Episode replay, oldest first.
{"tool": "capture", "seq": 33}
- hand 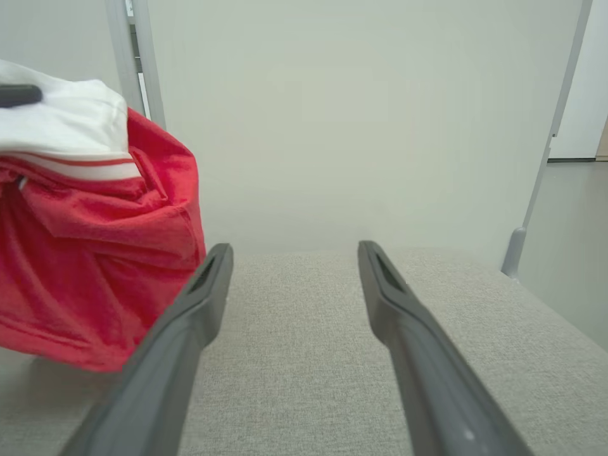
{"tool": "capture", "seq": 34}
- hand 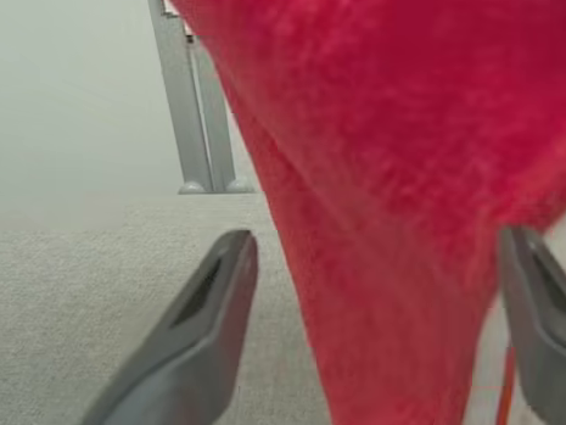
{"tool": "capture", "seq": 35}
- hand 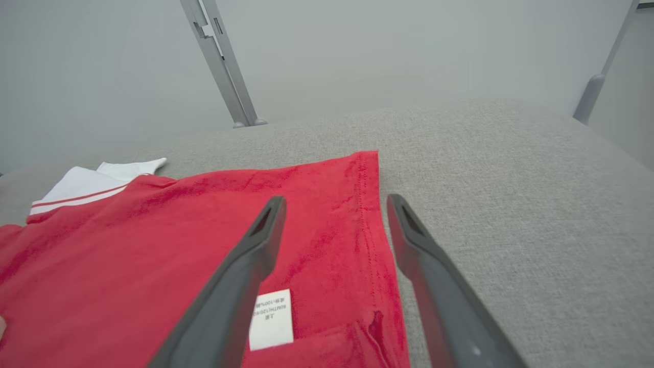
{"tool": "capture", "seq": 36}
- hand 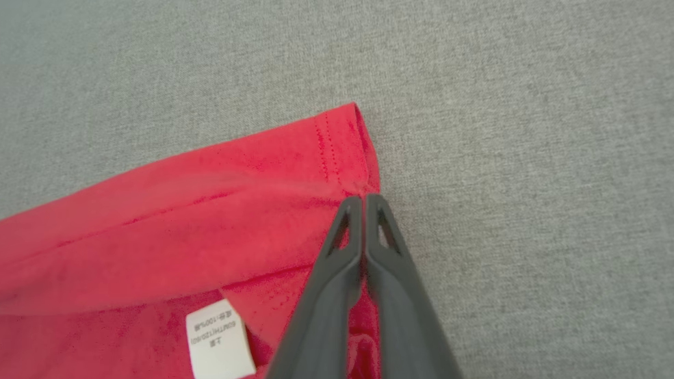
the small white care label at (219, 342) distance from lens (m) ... 0.139
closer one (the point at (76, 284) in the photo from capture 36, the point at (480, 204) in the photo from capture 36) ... point at (480, 204) in the photo from capture 36
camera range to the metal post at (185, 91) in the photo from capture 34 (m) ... 0.813
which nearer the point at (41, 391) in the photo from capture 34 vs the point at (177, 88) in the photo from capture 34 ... point at (41, 391) in the photo from capture 34
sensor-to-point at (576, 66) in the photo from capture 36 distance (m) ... 0.137
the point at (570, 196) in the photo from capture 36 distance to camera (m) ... 0.125
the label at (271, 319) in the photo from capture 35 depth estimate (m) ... 0.154
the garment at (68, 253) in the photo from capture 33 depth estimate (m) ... 0.188
